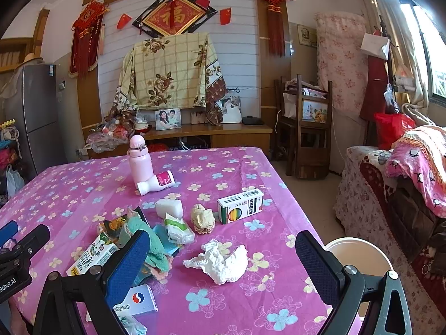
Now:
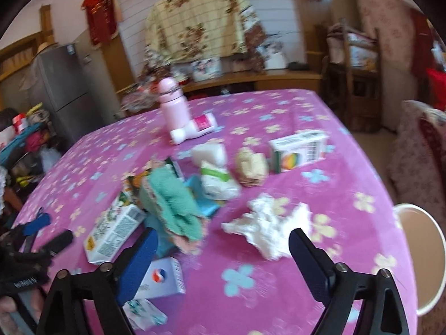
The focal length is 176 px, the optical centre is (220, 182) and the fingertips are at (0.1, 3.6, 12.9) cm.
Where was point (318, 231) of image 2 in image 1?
[256, 264]
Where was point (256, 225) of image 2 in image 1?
[209, 260]
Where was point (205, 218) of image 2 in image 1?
[170, 256]
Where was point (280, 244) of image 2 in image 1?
[226, 273]
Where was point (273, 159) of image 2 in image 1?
[220, 213]
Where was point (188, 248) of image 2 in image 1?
[160, 277]
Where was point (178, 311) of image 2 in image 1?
[155, 324]
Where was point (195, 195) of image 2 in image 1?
[160, 239]
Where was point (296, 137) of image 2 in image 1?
[239, 196]
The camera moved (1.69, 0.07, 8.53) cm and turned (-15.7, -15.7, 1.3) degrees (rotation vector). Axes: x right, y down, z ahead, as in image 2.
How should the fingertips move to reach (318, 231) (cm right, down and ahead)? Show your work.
Match in image 1: (256, 264)
Lens distortion: too large to triangulate
Depth by eye ≈ 19.4 cm
Right of the camera ≈ 12.5 cm
Down from the camera ≈ 6.2 cm
From the fingertips = (right, down, depth) - fingertips = (12.5, 6.2, 19.4) - (0.1, 3.6, 12.9) = (12.4, 2.6, 6.5) cm
Between the fingers? no
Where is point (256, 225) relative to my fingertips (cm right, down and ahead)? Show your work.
Match in image 1: (209, 260)
Lens distortion: too large to triangulate
Depth by eye ≈ 18.2 cm
Right of the camera ≈ 3.9 cm
Down from the camera ≈ 4.6 cm
From the fingertips = (right, down, depth) - fingertips = (3.9, 4.6, 18.2) - (0.1, 3.6, 12.9) = (3.8, 1.0, 5.3) cm
Between the fingers? no
